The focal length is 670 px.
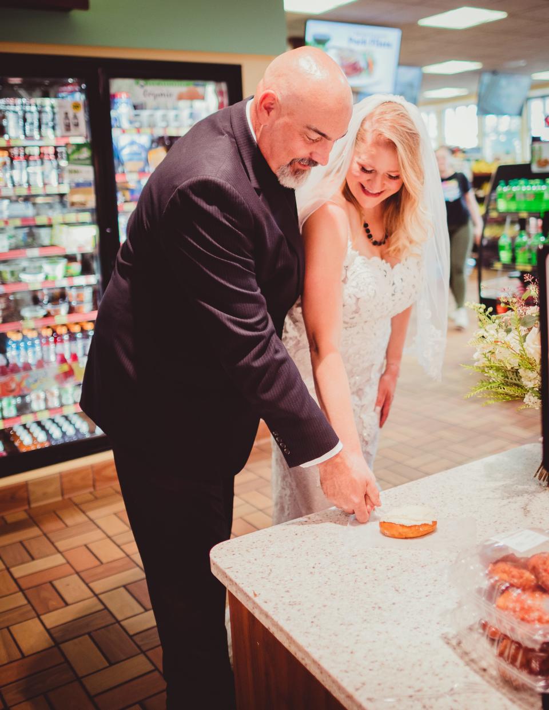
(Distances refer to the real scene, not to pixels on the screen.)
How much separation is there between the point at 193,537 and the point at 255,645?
0.60 m

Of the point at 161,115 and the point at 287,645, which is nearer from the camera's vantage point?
the point at 287,645

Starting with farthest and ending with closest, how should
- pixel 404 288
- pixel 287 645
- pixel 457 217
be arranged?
1. pixel 457 217
2. pixel 404 288
3. pixel 287 645

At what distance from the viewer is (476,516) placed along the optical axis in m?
1.39

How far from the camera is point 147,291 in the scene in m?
1.64

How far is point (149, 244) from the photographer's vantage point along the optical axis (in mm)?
1584

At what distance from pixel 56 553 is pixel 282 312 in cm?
205

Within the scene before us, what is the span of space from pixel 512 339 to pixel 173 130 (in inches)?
118

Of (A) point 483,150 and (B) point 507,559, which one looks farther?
(A) point 483,150

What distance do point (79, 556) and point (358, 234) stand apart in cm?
203

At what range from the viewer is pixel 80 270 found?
397cm

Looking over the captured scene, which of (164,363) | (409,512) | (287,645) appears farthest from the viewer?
(164,363)

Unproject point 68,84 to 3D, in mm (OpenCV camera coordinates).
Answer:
(-1092, -1438, 3551)

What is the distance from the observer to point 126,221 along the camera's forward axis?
398cm

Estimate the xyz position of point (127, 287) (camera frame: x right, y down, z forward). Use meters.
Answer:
(-0.37, -0.17, 1.69)

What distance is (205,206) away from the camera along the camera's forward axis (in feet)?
4.64

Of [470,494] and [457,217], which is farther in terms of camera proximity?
[457,217]

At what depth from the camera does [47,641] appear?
2.51 metres

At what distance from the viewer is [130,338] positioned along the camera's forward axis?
169 centimetres

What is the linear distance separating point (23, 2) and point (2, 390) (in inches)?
78.4

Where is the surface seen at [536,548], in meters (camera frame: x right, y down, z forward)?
(0.43, 0.32, 1.09)

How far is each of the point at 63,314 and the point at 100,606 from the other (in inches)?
68.9

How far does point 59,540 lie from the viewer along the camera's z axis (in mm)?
3289
